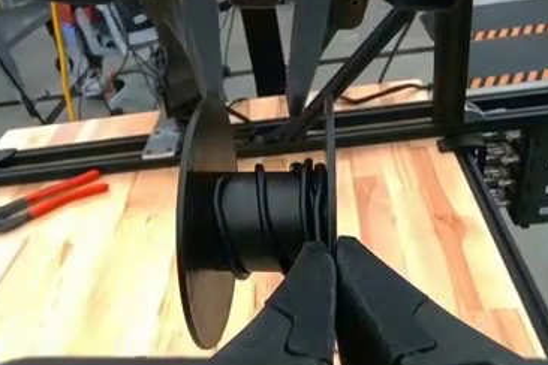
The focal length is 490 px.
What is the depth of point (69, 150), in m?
0.807
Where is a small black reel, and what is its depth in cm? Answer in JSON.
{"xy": [250, 214], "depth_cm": 13.3}
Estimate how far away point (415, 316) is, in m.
0.070
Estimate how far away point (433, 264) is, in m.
0.524
